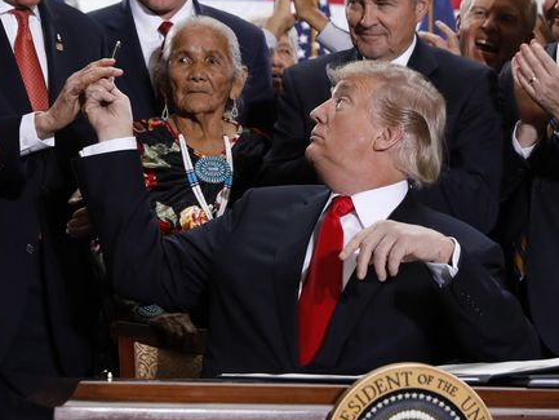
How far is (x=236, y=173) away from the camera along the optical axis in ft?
11.8

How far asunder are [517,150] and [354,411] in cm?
192

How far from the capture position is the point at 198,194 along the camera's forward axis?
3.48 metres

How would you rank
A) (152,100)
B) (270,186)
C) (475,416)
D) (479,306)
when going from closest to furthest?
(475,416) < (479,306) < (270,186) < (152,100)

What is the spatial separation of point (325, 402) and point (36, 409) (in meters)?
1.57

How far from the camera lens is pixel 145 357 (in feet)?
10.7

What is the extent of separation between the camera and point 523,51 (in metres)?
3.28

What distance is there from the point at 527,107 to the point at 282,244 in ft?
3.70

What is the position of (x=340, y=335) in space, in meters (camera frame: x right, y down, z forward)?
(0.13, 0.26, 2.72)

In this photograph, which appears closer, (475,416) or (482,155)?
(475,416)

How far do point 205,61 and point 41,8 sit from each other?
475 millimetres

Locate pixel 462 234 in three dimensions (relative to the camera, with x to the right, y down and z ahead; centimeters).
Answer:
(40, 5, 284)

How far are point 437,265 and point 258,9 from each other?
820cm

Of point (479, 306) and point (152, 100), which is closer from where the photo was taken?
point (479, 306)

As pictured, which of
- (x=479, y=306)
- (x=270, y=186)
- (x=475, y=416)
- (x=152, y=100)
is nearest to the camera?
(x=475, y=416)

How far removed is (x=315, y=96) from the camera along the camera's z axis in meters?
3.66

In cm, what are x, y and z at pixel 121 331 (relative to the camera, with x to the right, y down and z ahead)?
(-39, 30, 328)

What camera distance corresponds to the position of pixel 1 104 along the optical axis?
337cm

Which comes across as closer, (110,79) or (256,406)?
(256,406)

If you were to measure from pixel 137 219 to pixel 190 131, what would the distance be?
855 millimetres

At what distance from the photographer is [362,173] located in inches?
114

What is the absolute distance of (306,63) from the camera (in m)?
3.80

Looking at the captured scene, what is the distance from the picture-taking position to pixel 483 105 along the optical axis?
3643 mm
